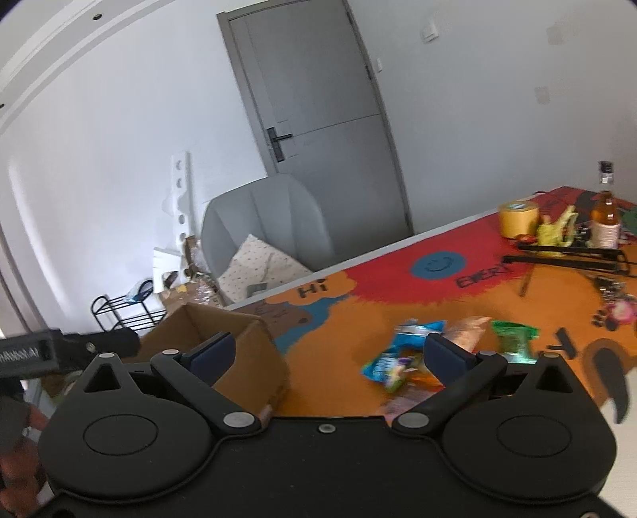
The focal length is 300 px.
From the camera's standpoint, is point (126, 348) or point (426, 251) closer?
point (126, 348)

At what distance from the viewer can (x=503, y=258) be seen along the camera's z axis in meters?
0.407

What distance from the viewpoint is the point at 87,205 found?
164.2 cm

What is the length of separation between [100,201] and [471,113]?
2.334m

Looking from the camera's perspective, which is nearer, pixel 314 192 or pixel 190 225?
pixel 190 225

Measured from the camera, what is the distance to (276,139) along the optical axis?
179.0 cm

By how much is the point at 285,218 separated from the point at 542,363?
1.091 m

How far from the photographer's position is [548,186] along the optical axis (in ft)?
2.437

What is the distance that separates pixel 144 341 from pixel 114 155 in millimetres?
1973

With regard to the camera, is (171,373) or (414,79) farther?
(414,79)

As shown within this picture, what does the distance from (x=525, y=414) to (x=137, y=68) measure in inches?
92.49

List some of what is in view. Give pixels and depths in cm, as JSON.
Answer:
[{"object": "colourful tablecloth", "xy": [457, 295], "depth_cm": 38.8}]

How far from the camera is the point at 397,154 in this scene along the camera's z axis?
6.361 feet

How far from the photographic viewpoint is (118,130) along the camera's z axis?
1.525m

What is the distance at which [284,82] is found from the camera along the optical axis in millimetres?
1663

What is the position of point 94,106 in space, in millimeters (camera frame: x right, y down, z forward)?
(-1667, -1119, 1402)

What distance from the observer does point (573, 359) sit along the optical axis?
0.217 meters

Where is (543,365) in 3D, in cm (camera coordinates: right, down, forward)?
(6.6, 3.1, 6.9)
